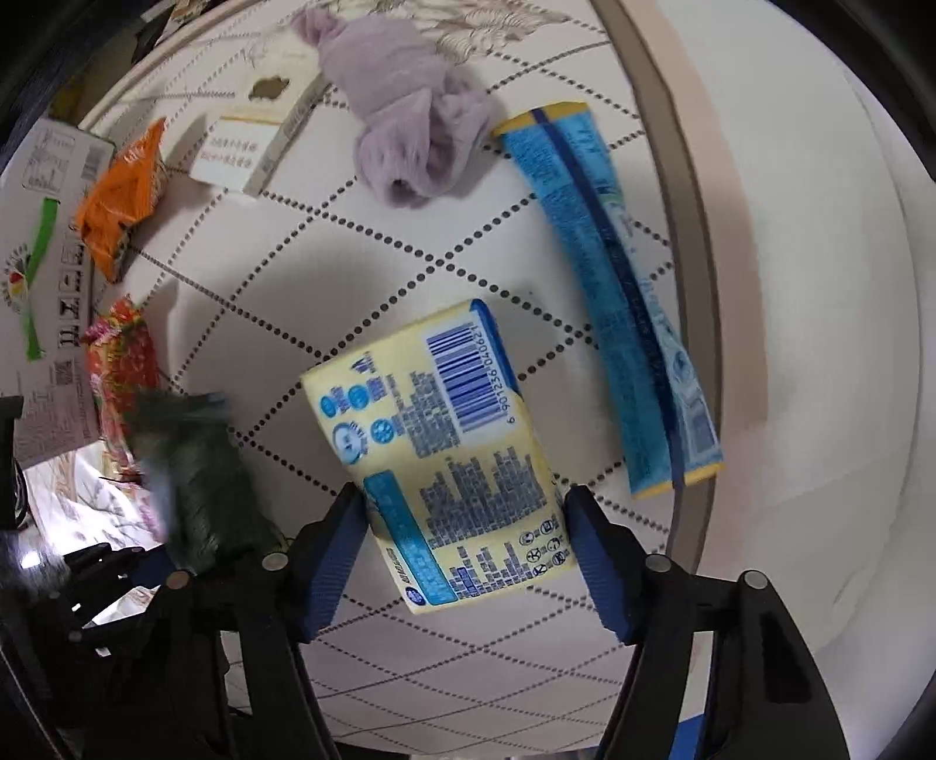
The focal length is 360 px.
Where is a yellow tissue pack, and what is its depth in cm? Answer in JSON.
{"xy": [445, 451], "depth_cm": 10.1}
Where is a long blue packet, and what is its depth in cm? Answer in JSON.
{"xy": [620, 304], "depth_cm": 11.2}
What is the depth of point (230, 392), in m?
0.152
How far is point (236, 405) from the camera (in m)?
0.153
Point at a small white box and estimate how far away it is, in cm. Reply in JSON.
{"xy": [240, 152], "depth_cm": 12.3}
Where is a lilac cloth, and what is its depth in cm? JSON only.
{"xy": [410, 135], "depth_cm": 9.8}
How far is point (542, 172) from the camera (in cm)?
11.4
